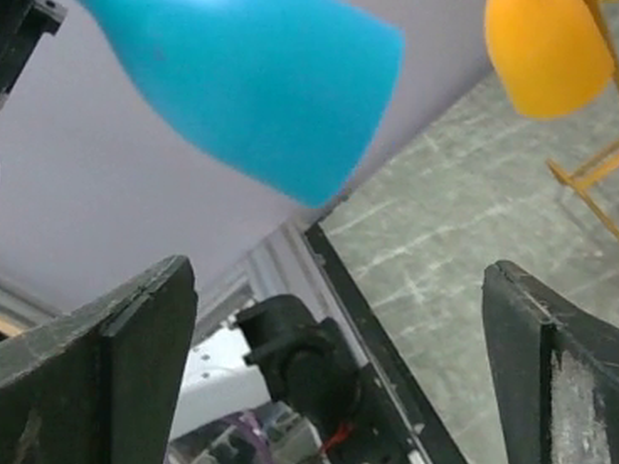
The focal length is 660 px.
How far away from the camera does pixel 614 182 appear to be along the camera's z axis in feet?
2.055

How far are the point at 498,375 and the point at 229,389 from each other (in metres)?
0.471

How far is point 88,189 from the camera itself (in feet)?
2.590

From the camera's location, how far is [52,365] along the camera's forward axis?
89 millimetres

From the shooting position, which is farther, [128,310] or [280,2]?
[280,2]

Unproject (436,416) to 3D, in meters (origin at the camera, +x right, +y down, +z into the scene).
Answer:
(0.118, 0.170, 0.617)

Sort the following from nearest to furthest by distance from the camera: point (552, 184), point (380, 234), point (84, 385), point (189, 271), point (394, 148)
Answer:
point (84, 385) < point (189, 271) < point (552, 184) < point (380, 234) < point (394, 148)

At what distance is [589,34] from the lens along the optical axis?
1.477 ft

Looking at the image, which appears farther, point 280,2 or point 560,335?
point 280,2

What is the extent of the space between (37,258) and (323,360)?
40.9 cm

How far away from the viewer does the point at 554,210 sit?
0.653 metres

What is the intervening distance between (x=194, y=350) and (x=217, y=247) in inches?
11.65

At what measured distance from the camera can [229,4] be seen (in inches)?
9.08

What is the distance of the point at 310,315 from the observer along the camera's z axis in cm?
61.0

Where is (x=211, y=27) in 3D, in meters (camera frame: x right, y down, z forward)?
(-0.034, -0.071, 0.229)

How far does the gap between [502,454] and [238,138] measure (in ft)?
1.399

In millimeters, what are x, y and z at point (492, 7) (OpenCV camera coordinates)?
(129, -159, 451)

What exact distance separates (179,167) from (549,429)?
2.452 feet

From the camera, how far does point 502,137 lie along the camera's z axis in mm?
752

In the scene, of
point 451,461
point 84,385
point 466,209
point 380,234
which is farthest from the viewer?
point 380,234

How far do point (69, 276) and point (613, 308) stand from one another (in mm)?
630

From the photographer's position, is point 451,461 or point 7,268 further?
point 7,268

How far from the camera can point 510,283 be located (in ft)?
0.399
